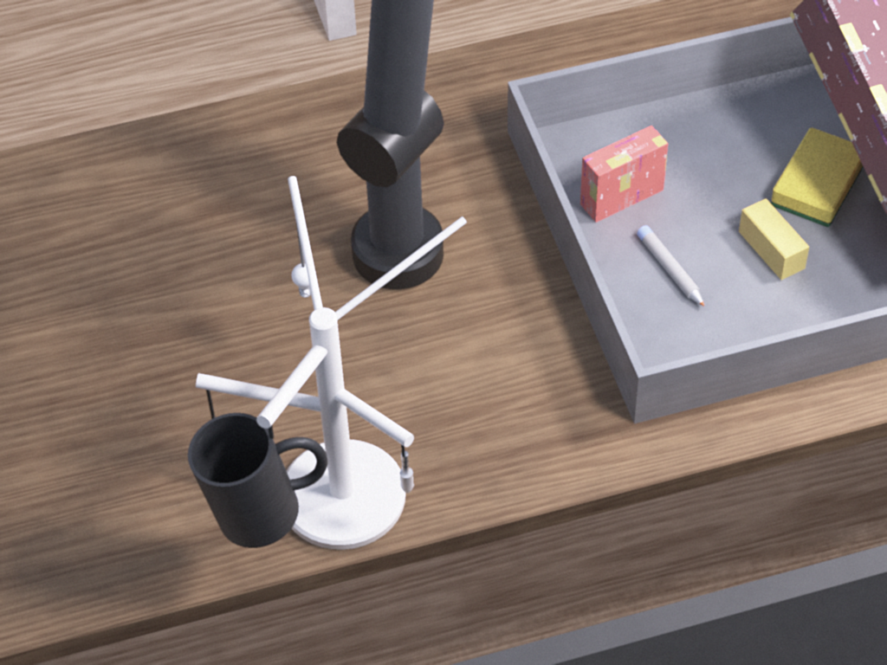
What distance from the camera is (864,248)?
2046mm

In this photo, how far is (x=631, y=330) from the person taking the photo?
1.99m

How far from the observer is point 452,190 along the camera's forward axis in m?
2.11

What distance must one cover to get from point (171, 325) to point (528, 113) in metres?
0.42

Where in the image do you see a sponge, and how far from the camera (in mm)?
(818, 177), 2070 mm

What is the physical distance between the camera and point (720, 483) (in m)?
2.73

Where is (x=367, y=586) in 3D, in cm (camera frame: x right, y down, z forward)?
(-9.9, 33.4, 264.5)

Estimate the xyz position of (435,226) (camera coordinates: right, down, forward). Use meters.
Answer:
(-0.008, -0.107, 2.035)

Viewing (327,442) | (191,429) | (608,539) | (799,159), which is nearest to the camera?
(327,442)

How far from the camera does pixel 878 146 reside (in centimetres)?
192.6

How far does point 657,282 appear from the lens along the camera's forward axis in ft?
6.64

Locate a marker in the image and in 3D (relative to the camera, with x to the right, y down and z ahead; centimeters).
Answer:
(670, 264), at (22.7, -6.8, 202.2)

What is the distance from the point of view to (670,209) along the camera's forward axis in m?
2.08

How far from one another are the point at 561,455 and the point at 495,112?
0.45 meters

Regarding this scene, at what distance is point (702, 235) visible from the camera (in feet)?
6.76

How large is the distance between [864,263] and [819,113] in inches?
8.24

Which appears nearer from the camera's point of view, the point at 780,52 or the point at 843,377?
the point at 843,377

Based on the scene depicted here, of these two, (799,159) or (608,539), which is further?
(608,539)

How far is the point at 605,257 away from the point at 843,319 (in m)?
0.27
